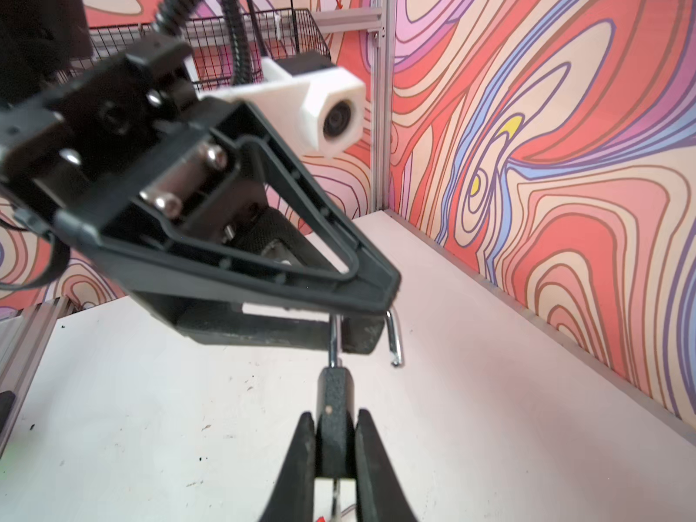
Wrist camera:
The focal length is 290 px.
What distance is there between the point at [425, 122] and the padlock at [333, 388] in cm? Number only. 61.0
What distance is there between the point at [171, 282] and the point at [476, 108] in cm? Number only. 54.8
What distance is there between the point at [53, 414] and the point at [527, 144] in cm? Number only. 74.7
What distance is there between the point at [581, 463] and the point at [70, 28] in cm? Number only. 49.6
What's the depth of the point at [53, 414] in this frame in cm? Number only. 36.9
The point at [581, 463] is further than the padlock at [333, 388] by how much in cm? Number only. 22.1
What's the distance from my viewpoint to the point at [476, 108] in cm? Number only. 49.5
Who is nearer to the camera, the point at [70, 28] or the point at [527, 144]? point at [70, 28]
